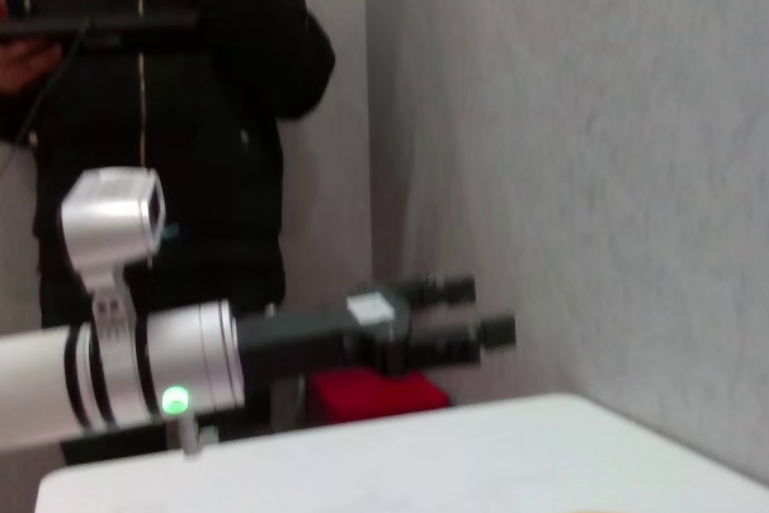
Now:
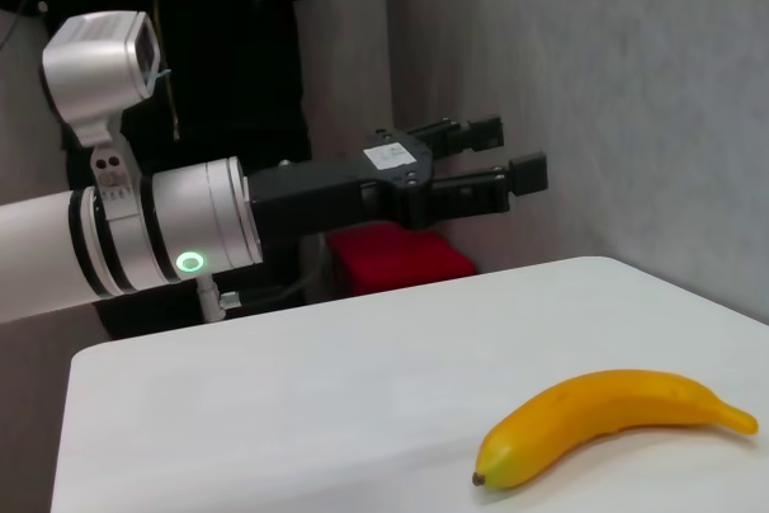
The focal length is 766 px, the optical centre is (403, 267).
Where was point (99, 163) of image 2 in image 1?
[100, 305]
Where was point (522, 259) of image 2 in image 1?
[495, 395]
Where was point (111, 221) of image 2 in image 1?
[104, 359]
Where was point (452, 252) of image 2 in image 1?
[426, 383]
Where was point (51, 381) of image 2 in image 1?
[9, 507]
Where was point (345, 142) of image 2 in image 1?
[324, 277]
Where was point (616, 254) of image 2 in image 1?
[585, 392]
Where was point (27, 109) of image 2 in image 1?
[16, 232]
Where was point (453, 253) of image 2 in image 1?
[427, 384]
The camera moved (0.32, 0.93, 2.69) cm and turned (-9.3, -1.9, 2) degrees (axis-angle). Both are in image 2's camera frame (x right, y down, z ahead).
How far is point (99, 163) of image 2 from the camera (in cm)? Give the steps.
In image 1: (100, 305)
Lens distortion: small
Without the rotation = (100, 305) rotated by (9.3, 1.9, -2) degrees = (127, 191)
Disparity in x = 127 - 99 = 28 px
Pixels from centre = 127 - 403 = -276 px
Depth = (focal length * move right - pixels from centre * move ahead) / disparity = (766 * 0.32 - (-276) * 2.69) / 28 = (245.12 - (-742.44)) / 28 = 987.56 / 28 = 35.3 cm
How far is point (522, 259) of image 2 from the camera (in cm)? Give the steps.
In image 1: (495, 395)
Lens distortion: small
Without the rotation = (495, 395) rotated by (9.3, 1.9, -2) degrees = (522, 266)
Disparity in y = 266 - 259 = 7 px, too small to triangulate
Estimated depth ~ 114.3 cm
